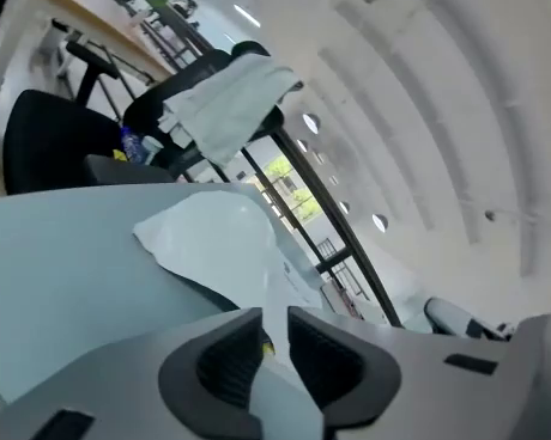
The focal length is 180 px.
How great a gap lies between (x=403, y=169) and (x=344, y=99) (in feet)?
7.60

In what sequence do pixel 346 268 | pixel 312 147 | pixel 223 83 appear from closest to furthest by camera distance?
pixel 223 83 < pixel 346 268 < pixel 312 147

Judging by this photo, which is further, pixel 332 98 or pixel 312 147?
pixel 312 147

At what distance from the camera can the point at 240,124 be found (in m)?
0.57

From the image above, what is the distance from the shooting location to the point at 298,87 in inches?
24.58

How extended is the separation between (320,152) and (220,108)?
7.10 metres

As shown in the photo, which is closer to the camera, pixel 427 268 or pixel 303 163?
pixel 303 163

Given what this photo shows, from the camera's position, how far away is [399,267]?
411.6 cm

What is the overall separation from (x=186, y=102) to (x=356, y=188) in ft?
22.23

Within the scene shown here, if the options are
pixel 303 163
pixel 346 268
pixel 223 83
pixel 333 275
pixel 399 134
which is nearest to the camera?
pixel 223 83

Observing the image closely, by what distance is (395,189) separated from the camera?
4619 millimetres

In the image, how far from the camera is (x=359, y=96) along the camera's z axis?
3.52 meters

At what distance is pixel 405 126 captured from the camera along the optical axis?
3039 millimetres

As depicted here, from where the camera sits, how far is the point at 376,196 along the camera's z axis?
5.71 meters

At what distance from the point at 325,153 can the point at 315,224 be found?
2.70 metres

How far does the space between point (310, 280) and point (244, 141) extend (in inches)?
20.64

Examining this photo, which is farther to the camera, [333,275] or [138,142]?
[333,275]

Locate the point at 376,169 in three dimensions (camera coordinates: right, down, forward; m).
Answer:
(2.976, -1.517, 4.827)

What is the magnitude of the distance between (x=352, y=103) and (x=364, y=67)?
1.04 m

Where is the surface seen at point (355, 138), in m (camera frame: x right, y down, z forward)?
(2.298, -2.395, 4.747)

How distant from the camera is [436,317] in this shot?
0.501ft

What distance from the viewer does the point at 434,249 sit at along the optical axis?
3.74m

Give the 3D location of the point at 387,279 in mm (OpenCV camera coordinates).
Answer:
(2933, 1549, 4152)
